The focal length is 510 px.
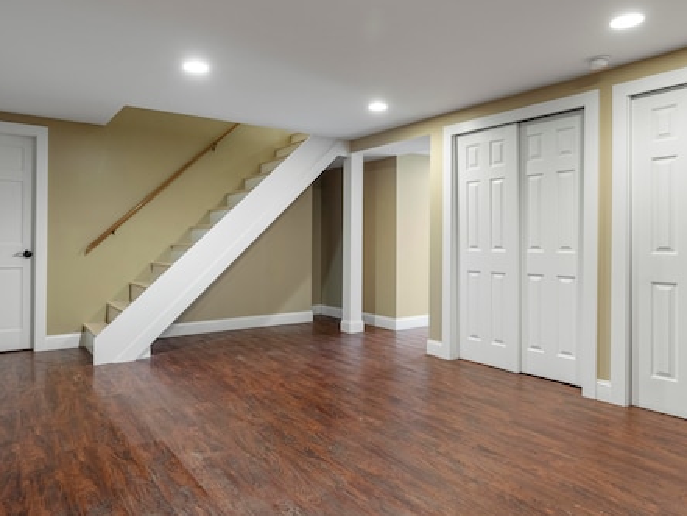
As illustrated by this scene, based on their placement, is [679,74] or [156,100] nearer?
[679,74]

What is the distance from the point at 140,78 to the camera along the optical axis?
3.73m

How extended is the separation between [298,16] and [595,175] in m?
2.34

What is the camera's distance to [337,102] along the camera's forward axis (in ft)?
14.2

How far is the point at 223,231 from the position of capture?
206 inches

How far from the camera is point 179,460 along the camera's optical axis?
103 inches

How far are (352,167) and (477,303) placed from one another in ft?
7.42

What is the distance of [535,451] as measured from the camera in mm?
2767

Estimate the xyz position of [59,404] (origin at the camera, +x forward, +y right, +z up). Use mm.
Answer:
(3467, -1934, -995)

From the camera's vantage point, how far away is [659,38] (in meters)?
3.00

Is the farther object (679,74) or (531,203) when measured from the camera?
(531,203)

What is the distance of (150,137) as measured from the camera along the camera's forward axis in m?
5.62

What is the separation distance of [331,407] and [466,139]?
2.69 metres

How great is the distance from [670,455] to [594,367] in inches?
38.8

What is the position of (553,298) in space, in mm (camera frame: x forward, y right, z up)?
(4052, 1654, -315)

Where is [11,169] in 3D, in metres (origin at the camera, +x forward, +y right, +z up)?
(4.90, -3.24, 0.87)

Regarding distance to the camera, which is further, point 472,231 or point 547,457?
point 472,231

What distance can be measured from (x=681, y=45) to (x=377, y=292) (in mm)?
4271

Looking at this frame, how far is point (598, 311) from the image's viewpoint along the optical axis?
12.0 feet

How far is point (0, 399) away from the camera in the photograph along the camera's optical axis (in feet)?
11.7

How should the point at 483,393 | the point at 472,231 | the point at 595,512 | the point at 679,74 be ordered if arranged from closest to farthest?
the point at 595,512 < the point at 679,74 < the point at 483,393 < the point at 472,231

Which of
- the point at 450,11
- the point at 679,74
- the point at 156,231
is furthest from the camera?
the point at 156,231

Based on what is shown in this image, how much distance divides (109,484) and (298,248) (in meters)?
4.66
